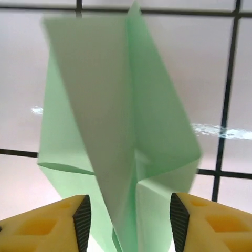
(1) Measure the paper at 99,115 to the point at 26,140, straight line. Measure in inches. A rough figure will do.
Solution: 2 in
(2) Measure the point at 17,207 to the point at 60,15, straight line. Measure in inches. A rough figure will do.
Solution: 5 in
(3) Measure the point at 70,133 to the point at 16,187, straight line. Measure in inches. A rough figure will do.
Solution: 2 in
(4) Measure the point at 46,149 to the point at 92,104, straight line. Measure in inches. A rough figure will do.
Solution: 2 in
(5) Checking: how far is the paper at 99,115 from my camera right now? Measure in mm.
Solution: 133 mm
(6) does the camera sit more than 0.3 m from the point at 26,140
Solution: no
